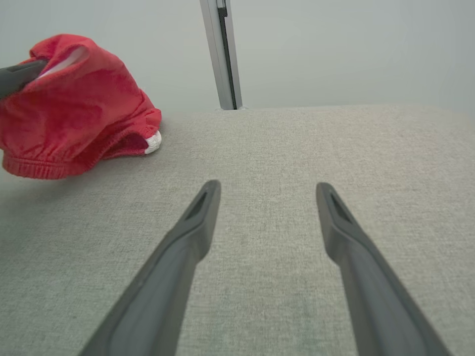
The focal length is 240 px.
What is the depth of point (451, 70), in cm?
59.2
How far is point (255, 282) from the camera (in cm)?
16.0
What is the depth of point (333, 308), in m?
0.146
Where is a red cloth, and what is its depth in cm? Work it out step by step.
Location: (80, 119)
Edges: (48, 38), (88, 169)
Size in pixels = √((88 − 48)² + (169 − 38)²) = 137 px
Real size ≈ 12.3 cm
Depth = focal length × real size / size in pixels = 240 × 12.3 / 137 = 21.5 cm
